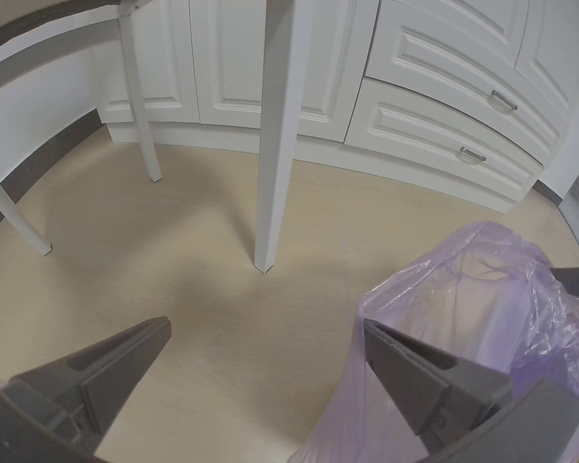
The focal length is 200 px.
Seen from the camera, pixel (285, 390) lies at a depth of 24 centimeters.
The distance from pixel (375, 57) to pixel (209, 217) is 50 centimeters.
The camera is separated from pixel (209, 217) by 40 centimeters.
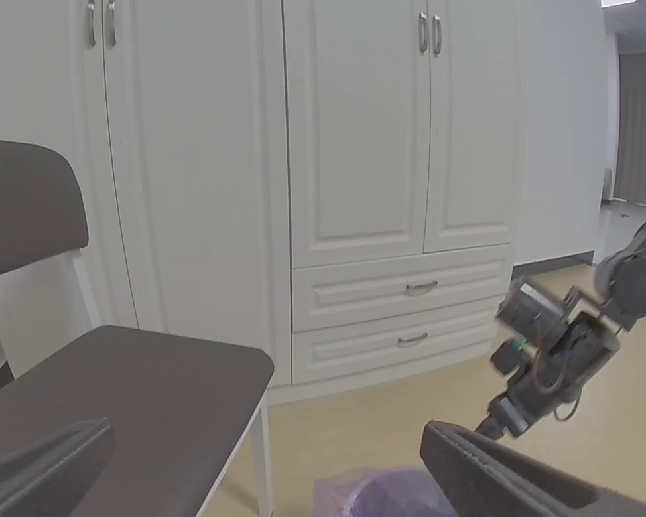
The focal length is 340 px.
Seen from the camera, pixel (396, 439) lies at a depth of 88 centimeters.
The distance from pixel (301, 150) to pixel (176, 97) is 31 centimeters.
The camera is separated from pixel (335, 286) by 93 centimeters.
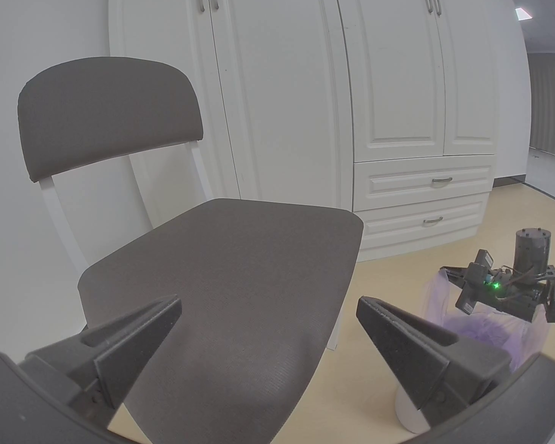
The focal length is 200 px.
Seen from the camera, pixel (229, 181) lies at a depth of 65 centimeters.
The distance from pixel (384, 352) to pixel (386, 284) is 76 centimeters.
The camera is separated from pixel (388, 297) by 66 centimeters.
